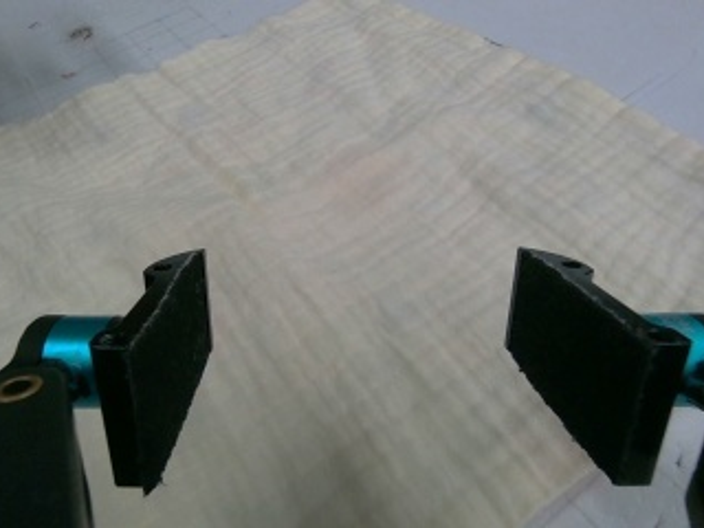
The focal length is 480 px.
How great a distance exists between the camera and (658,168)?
196mm

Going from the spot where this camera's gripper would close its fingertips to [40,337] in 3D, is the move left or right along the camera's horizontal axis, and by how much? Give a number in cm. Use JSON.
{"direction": "left", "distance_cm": 4.9}

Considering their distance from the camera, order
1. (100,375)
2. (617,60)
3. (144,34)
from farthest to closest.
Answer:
(144,34), (617,60), (100,375)

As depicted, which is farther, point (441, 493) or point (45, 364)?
point (441, 493)

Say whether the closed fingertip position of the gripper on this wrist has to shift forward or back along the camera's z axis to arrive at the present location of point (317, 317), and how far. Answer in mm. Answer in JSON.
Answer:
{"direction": "forward", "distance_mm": 54}

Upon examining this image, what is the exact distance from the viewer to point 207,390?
0.502ft

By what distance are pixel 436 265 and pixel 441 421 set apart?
0.057 metres

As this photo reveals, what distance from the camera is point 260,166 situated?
0.709ft

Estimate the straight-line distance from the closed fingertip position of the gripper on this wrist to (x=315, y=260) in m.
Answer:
0.070

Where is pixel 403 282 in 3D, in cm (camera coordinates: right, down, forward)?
(1.8, 0.7, 17.3)

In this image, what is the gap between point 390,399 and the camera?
0.148 meters

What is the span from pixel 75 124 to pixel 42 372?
236 millimetres

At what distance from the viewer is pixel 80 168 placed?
0.228m

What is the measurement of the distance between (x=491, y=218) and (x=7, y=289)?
19.7cm

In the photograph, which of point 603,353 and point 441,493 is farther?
point 441,493

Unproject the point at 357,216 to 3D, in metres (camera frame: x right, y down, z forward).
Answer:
(0.002, -0.019, 0.193)

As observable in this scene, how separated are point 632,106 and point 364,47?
0.136 meters

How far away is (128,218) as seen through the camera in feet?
0.668

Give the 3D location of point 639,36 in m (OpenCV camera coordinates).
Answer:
(0.142, -0.113, 0.249)

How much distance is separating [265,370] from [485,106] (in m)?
0.158

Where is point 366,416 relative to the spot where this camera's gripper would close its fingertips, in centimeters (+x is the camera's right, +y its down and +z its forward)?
(0.5, 4.0, 3.2)

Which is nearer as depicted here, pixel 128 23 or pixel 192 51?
pixel 192 51

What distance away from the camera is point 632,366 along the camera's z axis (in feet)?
0.237

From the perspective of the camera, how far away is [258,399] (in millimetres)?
150

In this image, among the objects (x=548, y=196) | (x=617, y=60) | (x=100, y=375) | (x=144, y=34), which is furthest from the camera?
(x=144, y=34)

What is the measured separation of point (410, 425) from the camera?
0.143 meters

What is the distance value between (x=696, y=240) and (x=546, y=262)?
0.113m
